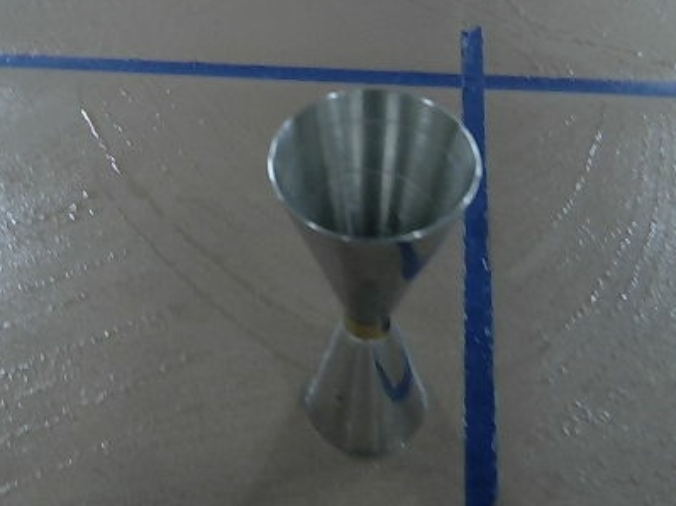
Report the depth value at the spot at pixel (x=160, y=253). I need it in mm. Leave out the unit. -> 311
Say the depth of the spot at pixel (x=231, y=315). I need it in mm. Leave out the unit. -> 292
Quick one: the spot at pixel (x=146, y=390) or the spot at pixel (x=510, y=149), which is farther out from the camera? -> spot at pixel (x=510, y=149)
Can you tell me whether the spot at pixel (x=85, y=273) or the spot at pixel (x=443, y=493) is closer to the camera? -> spot at pixel (x=443, y=493)
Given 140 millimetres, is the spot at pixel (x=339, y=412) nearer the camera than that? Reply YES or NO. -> NO
